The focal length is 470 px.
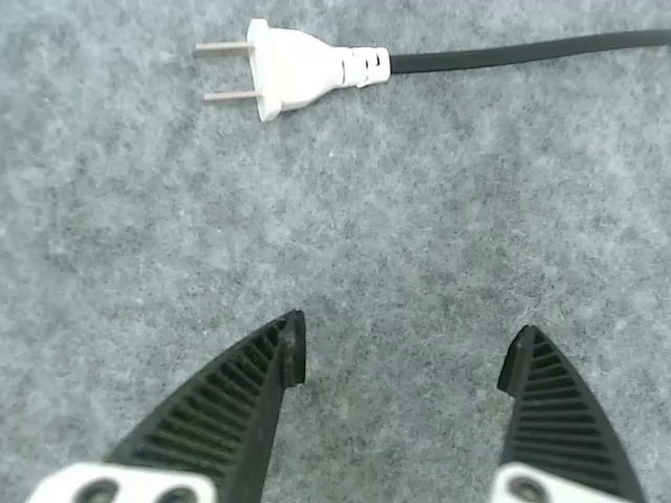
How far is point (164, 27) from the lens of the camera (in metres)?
0.126

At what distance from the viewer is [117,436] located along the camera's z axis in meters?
0.121

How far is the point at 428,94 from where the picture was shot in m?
0.143

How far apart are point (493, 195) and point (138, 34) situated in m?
0.110

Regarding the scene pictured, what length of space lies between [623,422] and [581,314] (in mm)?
39

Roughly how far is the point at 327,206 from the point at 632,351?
11.3 cm

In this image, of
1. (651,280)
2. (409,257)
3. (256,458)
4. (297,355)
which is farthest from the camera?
(651,280)

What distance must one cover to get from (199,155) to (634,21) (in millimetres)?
153

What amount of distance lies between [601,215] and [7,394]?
178 millimetres

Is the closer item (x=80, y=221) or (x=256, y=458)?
(x=256, y=458)

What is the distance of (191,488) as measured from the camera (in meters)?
0.072

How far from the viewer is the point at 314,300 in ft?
0.438

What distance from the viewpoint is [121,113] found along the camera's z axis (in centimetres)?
12.2

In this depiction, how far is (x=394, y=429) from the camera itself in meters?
0.138

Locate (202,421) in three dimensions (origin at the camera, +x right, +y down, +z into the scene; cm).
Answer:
(-2.6, 3.1, 8.7)

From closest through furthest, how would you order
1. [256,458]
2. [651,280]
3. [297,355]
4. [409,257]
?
1. [256,458]
2. [297,355]
3. [409,257]
4. [651,280]

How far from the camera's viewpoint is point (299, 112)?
0.134 meters

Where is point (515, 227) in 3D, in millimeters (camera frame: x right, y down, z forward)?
(53, -8, 149)

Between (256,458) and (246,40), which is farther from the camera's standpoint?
(246,40)

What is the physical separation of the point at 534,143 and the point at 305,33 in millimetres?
78

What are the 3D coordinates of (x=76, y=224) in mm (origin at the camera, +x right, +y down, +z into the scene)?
(-68, -7, 119)

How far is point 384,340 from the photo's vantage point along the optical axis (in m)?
0.138
